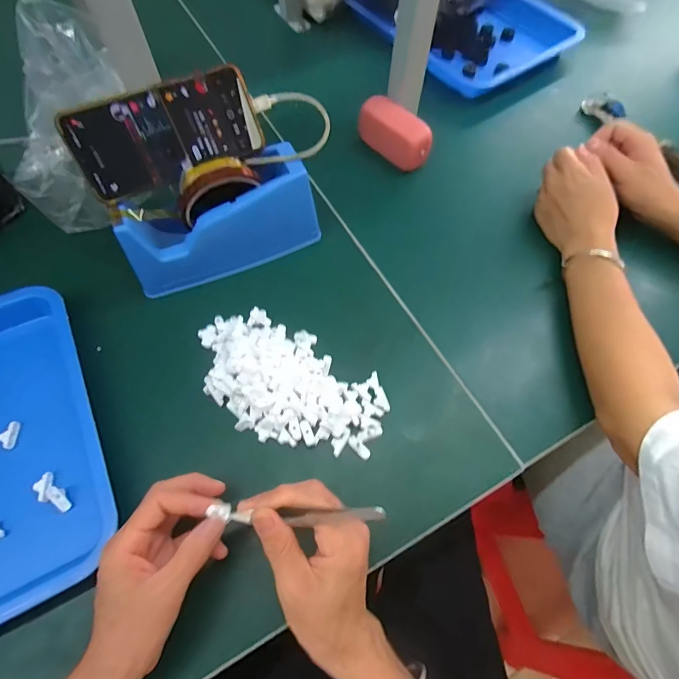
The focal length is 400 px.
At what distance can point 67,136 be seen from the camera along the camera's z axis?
1.137 feet

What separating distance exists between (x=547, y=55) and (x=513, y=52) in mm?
51

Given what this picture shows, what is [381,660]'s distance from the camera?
0.273m

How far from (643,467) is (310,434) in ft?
0.875

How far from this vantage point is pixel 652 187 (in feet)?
1.460

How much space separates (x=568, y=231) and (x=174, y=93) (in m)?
0.421

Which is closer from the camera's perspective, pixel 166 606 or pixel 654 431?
pixel 166 606

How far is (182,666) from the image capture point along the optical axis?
0.295 meters

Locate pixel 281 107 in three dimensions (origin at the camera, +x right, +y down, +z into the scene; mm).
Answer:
(-85, -337, 583)

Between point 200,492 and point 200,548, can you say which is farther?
point 200,492

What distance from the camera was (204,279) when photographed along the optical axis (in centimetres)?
44.2

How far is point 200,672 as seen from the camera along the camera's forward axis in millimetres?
298

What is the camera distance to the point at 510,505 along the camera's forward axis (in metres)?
0.808

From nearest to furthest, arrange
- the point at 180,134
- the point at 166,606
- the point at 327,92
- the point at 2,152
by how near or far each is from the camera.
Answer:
the point at 166,606 < the point at 180,134 < the point at 2,152 < the point at 327,92

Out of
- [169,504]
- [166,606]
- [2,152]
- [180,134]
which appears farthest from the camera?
[2,152]

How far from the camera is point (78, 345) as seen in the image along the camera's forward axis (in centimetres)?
38.3

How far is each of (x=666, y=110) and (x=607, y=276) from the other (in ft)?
1.735

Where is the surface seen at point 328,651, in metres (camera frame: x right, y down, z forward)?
(-0.007, 0.199, 0.255)

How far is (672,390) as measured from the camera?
1.068 feet

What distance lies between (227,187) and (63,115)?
14.1 cm

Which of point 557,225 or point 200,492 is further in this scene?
point 557,225

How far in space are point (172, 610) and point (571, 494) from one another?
47.8cm

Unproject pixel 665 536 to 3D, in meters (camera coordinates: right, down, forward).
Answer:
(0.246, 0.149, 0.302)
